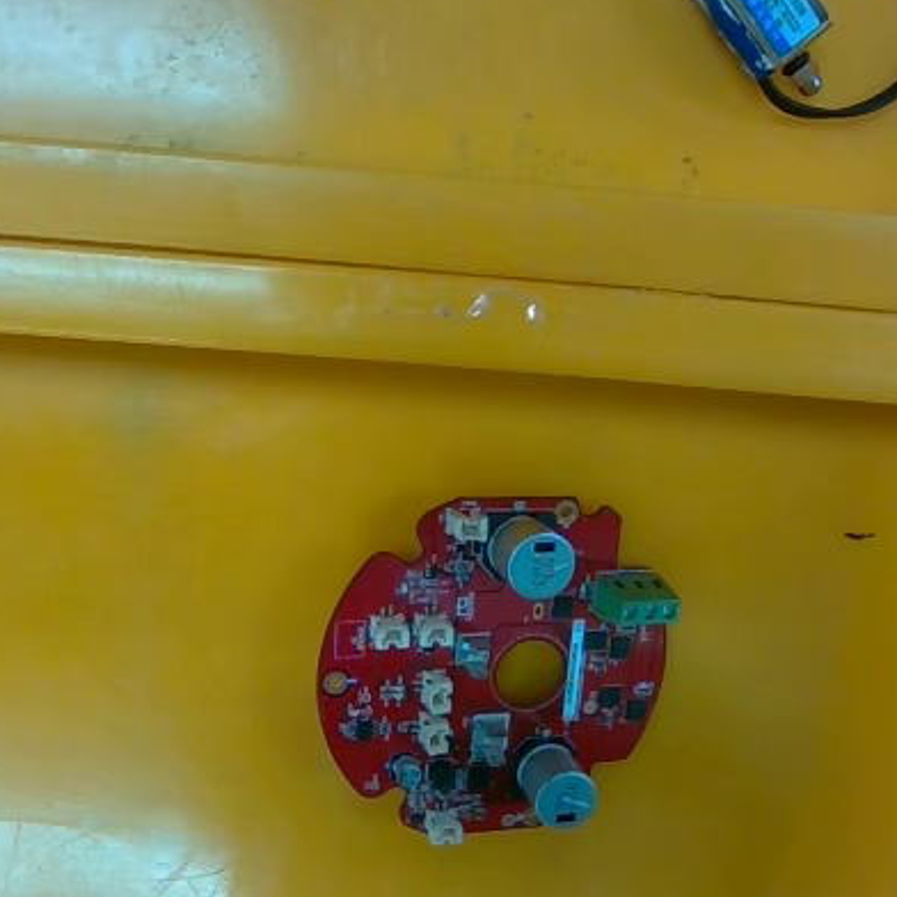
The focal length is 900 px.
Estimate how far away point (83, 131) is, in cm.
19.7
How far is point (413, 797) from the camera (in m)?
0.229
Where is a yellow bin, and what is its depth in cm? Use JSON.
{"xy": [136, 245], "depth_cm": 14.4}
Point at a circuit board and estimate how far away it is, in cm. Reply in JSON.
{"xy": [410, 678], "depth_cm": 22.0}
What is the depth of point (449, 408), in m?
0.215
